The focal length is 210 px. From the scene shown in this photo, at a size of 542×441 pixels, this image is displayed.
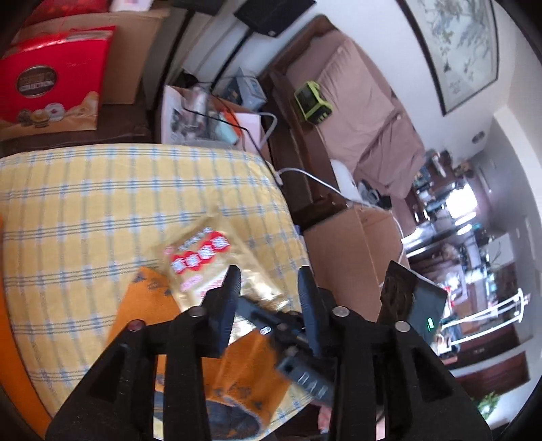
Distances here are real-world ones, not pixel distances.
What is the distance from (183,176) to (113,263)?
139 mm

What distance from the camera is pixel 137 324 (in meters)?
0.068

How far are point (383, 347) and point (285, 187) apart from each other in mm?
546

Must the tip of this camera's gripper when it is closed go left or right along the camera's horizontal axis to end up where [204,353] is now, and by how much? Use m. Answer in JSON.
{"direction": "left", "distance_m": 0.026}

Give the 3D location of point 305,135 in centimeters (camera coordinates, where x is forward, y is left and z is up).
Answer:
(55.7, -10.2, 23.8)

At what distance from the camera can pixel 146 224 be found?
196 mm

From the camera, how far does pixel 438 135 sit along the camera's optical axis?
169.0 cm

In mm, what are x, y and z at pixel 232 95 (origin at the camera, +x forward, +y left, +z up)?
(778, 161, 532)

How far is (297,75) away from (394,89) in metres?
0.849

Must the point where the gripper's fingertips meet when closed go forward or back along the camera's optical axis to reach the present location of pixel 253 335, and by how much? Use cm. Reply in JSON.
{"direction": "forward", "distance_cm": 7.7}

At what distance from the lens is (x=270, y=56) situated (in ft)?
2.399

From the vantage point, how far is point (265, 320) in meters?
0.147

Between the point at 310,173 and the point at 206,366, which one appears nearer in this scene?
the point at 206,366

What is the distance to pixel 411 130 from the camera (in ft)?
3.831

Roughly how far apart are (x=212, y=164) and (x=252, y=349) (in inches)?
9.63

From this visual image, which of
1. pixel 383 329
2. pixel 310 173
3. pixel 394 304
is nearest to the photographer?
pixel 383 329

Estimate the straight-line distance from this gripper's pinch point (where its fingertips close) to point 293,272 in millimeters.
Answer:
171

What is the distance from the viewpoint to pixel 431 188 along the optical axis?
2.079 metres

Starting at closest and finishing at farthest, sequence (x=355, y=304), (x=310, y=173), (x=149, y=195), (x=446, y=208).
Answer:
(x=149, y=195) → (x=355, y=304) → (x=310, y=173) → (x=446, y=208)

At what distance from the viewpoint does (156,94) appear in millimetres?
581

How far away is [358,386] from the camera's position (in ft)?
0.140

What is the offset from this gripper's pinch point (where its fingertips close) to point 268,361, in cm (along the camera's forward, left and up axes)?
(4.7, 0.2, -11.0)

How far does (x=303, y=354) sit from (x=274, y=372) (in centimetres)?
8.6

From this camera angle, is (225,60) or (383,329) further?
(225,60)

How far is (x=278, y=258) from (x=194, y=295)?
139 mm

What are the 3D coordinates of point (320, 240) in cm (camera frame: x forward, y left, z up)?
(42.9, -10.5, -4.5)

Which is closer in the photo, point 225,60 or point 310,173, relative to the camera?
point 310,173
